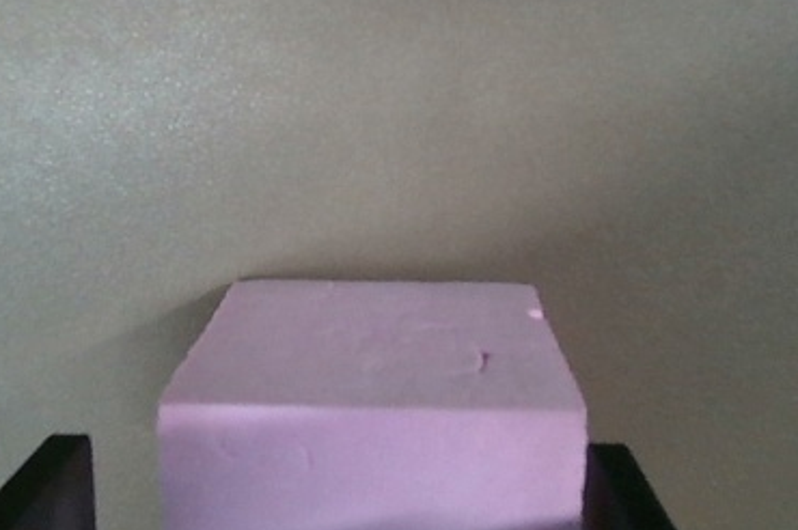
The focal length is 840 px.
Operator: What depth would a depth sensor at the camera report for the pink block? Report lengths in mm. Tell me briefly.
Robot: Roughly 124 millimeters from the viewpoint.
Operator: Where do I need to move, side to side and up and down, to be pointing at the pink block? Report lengths in mm. Tell me briefly.
Robot: Approximately 8 millimeters to the right and 25 millimeters up.
